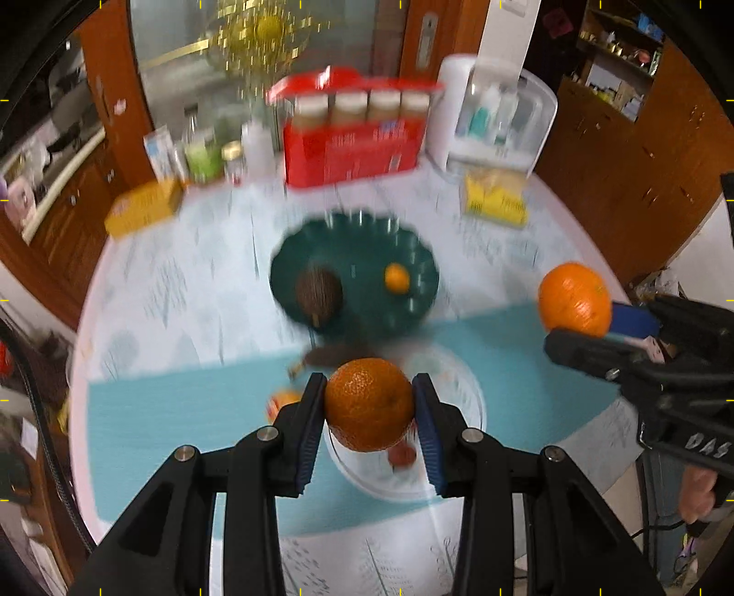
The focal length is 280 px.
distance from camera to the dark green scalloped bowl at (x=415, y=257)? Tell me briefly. Somewhere near 42.7 cm.
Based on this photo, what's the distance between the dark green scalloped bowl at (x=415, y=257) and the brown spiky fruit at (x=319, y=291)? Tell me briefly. About 17.2 cm apart.
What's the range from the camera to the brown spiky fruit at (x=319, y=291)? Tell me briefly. The brown spiky fruit at (x=319, y=291) sits about 33.7 cm away.
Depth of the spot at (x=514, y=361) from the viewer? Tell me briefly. I'd estimate 36.8 cm.
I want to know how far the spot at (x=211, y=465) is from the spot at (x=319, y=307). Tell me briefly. That's roughly 27.9 cm.
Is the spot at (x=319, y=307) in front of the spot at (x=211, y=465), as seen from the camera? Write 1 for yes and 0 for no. 0
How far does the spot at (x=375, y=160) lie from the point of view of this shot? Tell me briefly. 50.2 cm or so.
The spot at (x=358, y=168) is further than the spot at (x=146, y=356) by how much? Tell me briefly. 18.2 cm, approximately.
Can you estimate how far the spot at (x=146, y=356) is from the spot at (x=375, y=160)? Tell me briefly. Estimated: 53.5 cm.
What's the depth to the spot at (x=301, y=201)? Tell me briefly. Estimated at 50.0 cm.
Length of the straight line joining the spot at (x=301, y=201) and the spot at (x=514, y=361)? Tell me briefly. They're about 46.1 cm apart.
